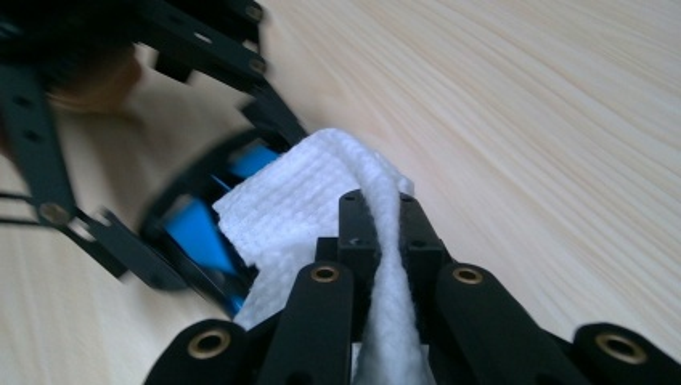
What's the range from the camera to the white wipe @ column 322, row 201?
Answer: ~9.7 cm
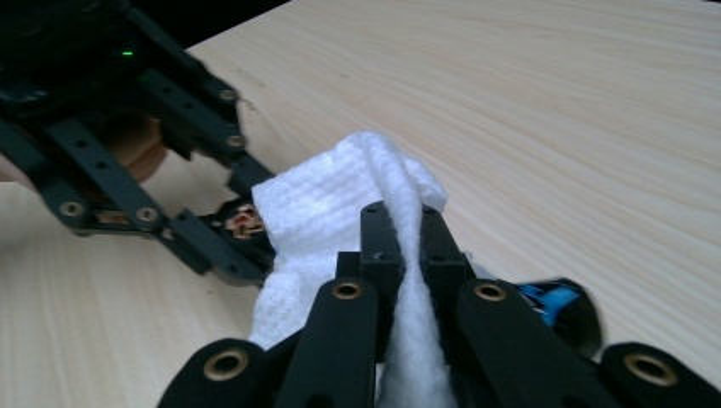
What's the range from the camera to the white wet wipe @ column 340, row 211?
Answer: ~12.5 cm
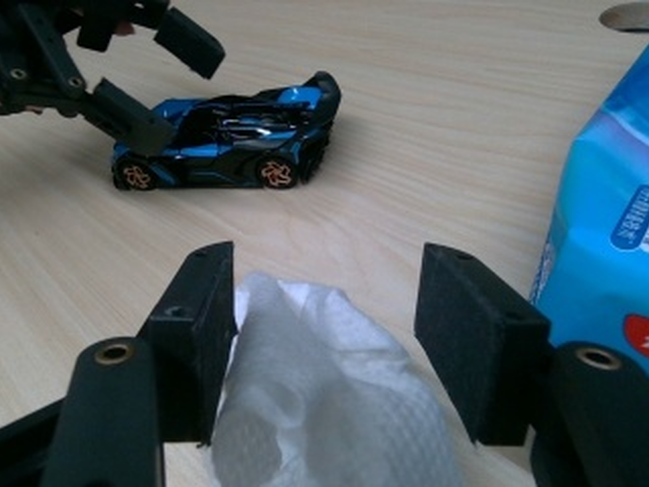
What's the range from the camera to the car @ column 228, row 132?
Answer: ~24.2 cm
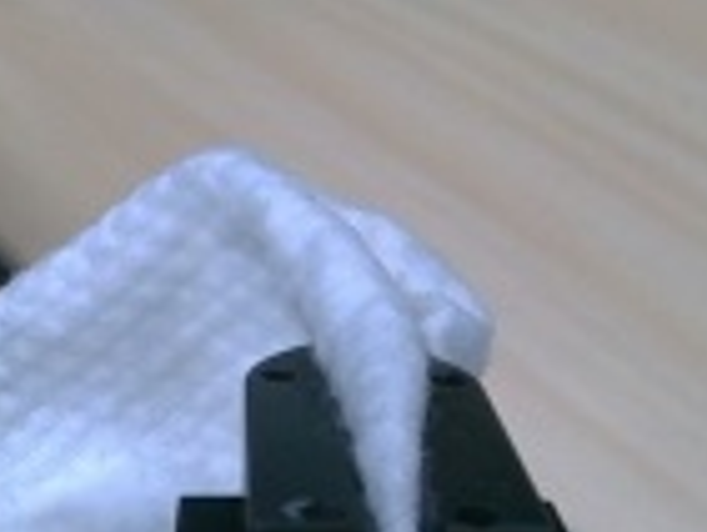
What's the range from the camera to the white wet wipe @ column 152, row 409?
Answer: ~11.4 cm
